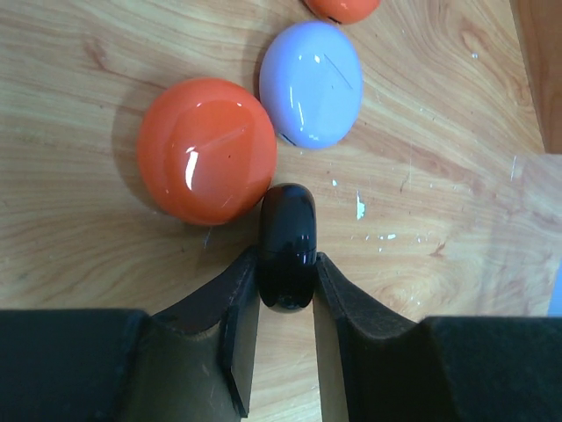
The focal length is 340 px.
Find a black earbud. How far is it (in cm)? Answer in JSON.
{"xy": [285, 270], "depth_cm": 11.3}
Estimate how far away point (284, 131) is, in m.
0.134
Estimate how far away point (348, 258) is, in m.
0.197
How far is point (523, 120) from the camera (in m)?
0.347
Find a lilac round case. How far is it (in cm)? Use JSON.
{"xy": [311, 81], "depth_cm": 12.8}
